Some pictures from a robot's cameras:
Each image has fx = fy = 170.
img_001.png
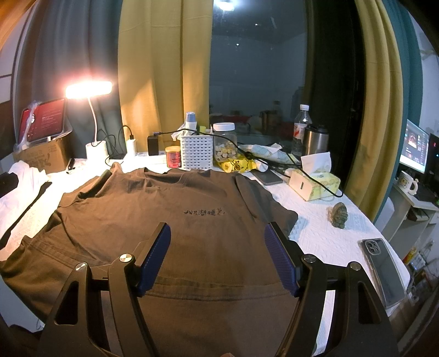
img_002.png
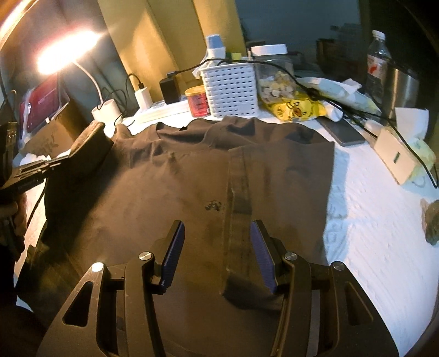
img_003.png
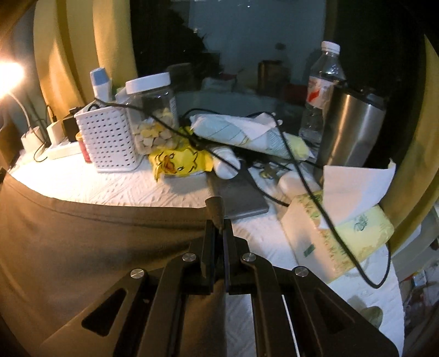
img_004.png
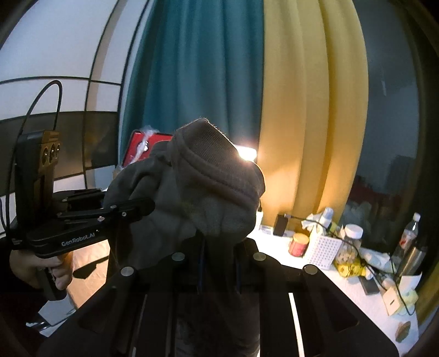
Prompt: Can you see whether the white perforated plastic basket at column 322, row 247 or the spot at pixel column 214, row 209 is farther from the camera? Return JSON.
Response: {"answer": "white perforated plastic basket at column 322, row 247"}

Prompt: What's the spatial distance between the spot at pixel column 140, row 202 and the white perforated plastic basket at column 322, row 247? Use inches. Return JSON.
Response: {"answer_in": 18.2}

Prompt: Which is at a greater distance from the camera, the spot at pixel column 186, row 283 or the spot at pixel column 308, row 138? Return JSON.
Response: {"answer": "spot at pixel column 308, row 138"}

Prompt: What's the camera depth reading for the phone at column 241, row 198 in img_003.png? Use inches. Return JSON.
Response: {"answer_in": 8.2}

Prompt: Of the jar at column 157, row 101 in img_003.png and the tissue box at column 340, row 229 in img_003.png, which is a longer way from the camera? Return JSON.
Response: {"answer": "jar"}

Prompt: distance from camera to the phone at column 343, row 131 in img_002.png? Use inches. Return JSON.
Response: {"answer_in": 8.9}

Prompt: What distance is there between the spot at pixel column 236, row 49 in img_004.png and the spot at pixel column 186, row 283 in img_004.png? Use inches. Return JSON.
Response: {"answer_in": 23.8}

